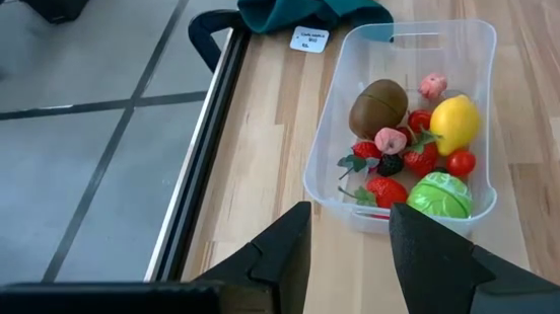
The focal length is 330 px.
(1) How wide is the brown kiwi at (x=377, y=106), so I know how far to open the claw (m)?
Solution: 0.06m
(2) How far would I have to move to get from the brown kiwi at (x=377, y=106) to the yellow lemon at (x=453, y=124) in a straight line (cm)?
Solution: 7cm
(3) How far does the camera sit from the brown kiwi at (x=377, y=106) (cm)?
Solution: 31cm
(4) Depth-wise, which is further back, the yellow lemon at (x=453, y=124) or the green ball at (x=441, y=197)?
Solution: the yellow lemon
